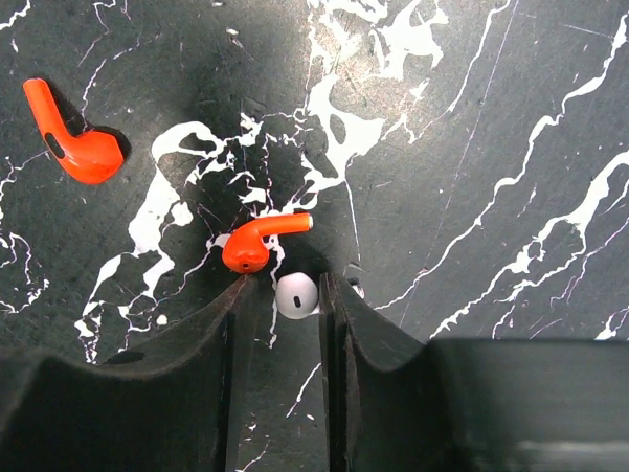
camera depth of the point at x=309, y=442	18.9 centimeters
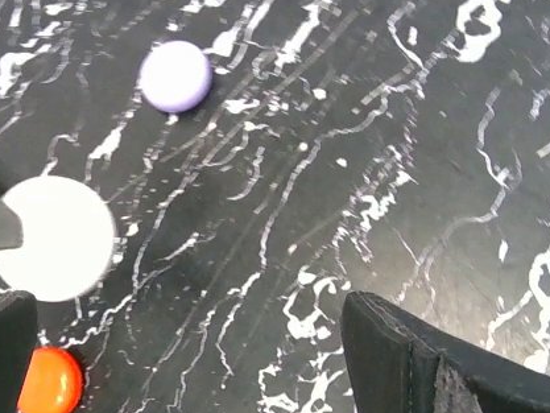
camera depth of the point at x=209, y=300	32.6 centimeters
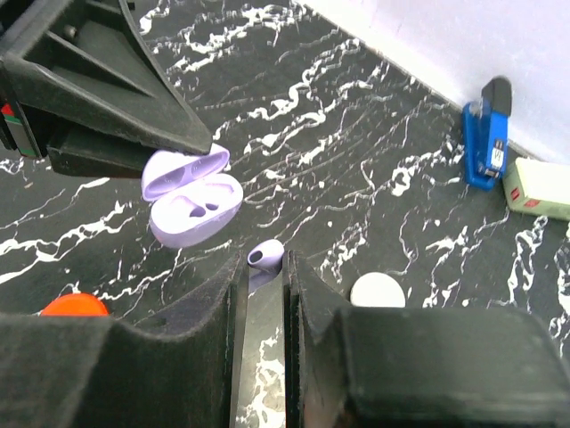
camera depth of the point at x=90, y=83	14.9 centimeters
